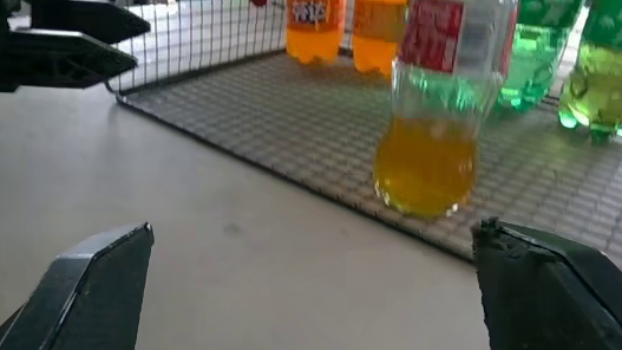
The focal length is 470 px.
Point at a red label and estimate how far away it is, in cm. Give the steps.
Pixel: (434, 21)
Endpoints: (407, 29), (458, 38)
Span in the image = √((458 - 407)² + (38 - 29)²) = 52 px
Actual span ≈ 2.5 cm
Depth = focal length × actual span / span in the image = 470 × 2.5 / 52 = 22.6 cm
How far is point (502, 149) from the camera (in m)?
0.326
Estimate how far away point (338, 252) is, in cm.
22.7
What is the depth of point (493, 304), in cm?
9.1
